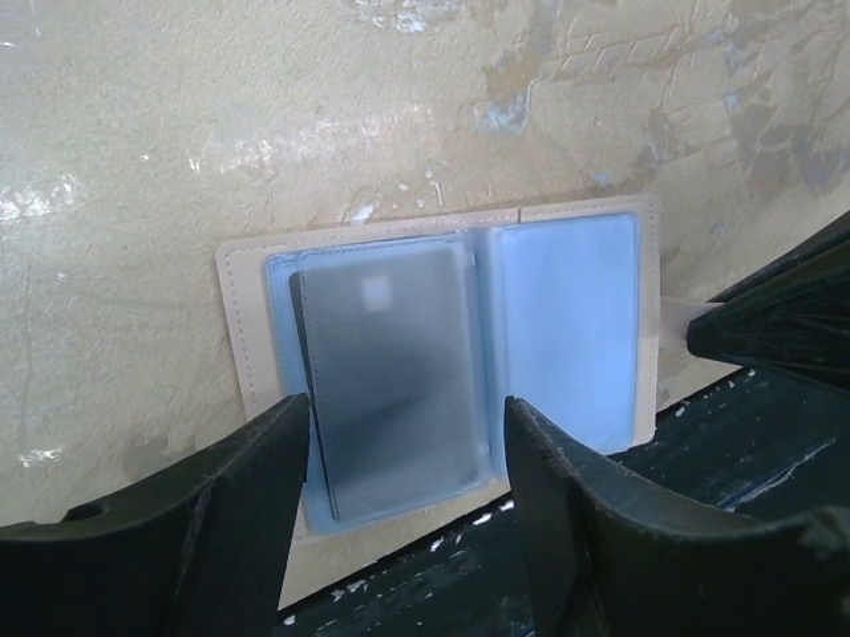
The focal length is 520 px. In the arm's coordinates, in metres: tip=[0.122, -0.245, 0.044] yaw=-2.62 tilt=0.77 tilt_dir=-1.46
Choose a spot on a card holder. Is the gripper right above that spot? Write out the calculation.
Card holder: at (408, 337)
Where the gripper would land: (381, 387)
Offset right in the image ≈ 0.009 m
Offset up in the image ≈ 0.016 m
Image right, in the arm's axes = (cos(yaw), sin(yaw)) = (cos(-2.62), sin(-2.62)) = (-0.867, -0.498)
Image up, in the arm's axes = (-sin(yaw), cos(yaw)) = (0.498, -0.867)
Move = offset right × image right + offset up × image up = 0.009 × (-0.867, -0.498) + 0.016 × (0.498, -0.867) = (0.000, -0.018) m
Goal = tip + move = (0.122, -0.245) + (0.000, -0.018) = (0.122, -0.263) m
Distance to move = √(0.000² + (-0.018)²) = 0.018 m
Lined up (within 0.02 m)? 0.018 < 0.02, so yes
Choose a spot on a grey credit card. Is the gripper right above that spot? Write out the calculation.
Grey credit card: at (381, 317)
Where the gripper would land: (381, 387)
Offset right in the image ≈ 0.000 m
Offset up in the image ≈ 0.023 m
Image right, in the arm's axes = (cos(yaw), sin(yaw)) = (cos(-2.62), sin(-2.62)) = (-0.867, -0.498)
Image up, in the arm's axes = (-sin(yaw), cos(yaw)) = (0.498, -0.867)
Move = offset right × image right + offset up × image up = 0.000 × (-0.867, -0.498) + 0.023 × (0.498, -0.867) = (0.011, -0.020) m
Goal = tip + move = (0.122, -0.245) + (0.011, -0.020) = (0.133, -0.265) m
Distance to move = √(0.011² + (-0.020)²) = 0.023 m
Lined up (within 0.02 m)? 0.023 ≥ 0.02, so no
